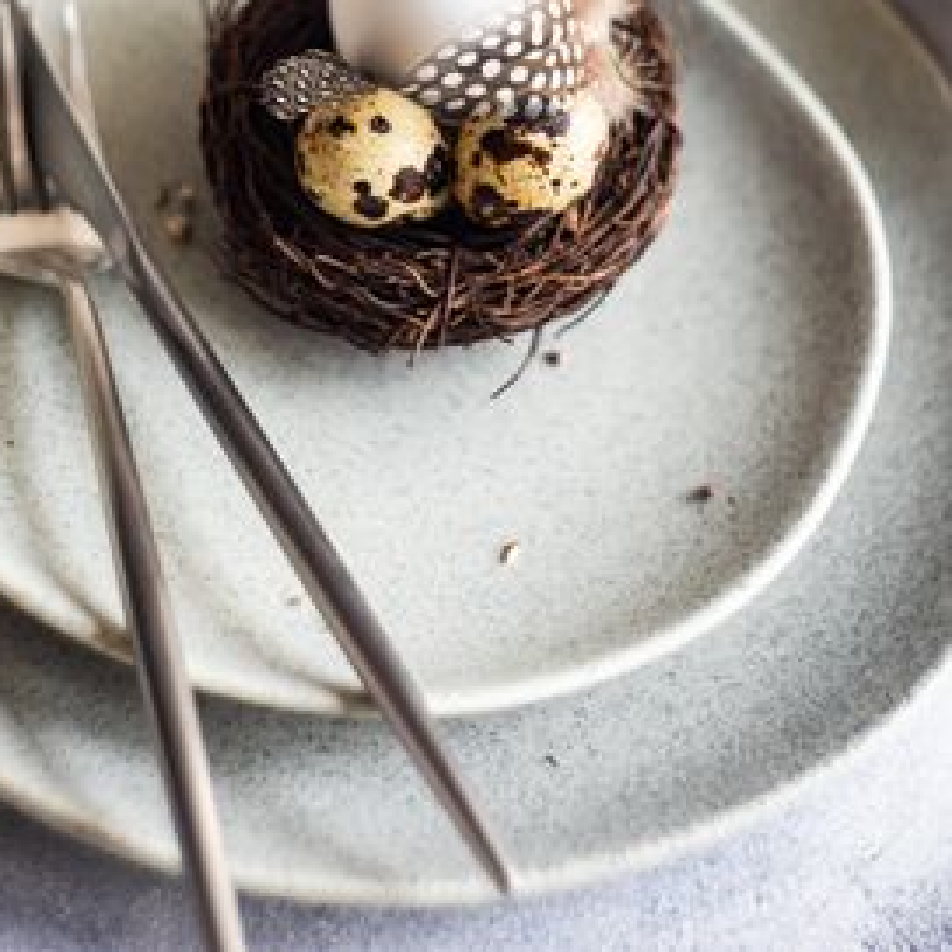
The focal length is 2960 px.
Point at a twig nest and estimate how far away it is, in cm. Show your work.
Position in the image: (414, 250)
Endpoints: (204, 138), (649, 243)
Size in the image = √((649 - 204)² + (243 - 138)²) = 457 px
Actual size ≈ 8.5 cm
Depth = focal length × actual size / size in the image = 2960 × 8.5 / 457 = 55.1 cm
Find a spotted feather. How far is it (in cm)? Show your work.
Position in the image: (505, 64)
Endpoints: (407, 96), (582, 36)
Size in the image = √((582 - 407)² + (96 - 36)²) = 185 px
Actual size ≈ 3.4 cm
Depth = focal length × actual size / size in the image = 2960 × 3.4 / 185 = 54.4 cm
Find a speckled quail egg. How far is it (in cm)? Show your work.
Position in the image: (372, 159)
Endpoints: (295, 141), (446, 176)
Size in the image = √((446 - 295)² + (176 - 141)²) = 155 px
Actual size ≈ 2.8 cm
Depth = focal length × actual size / size in the image = 2960 × 2.8 / 155 = 53.5 cm
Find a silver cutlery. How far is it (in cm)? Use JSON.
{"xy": [243, 439], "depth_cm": 52.3}
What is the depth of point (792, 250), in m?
0.59
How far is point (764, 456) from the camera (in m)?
0.55
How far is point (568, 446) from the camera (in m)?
0.55
